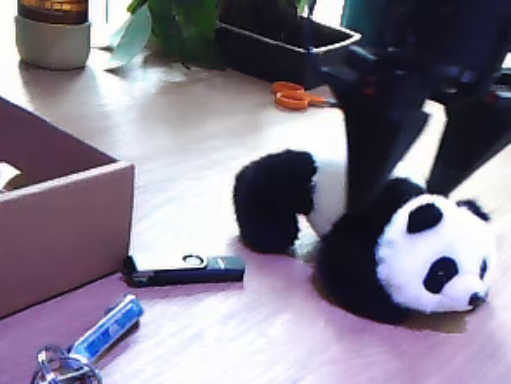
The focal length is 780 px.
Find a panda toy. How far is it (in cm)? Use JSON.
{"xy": [418, 254], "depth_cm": 45.4}
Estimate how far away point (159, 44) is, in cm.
80.1
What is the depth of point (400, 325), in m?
0.464
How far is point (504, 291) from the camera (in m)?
0.526
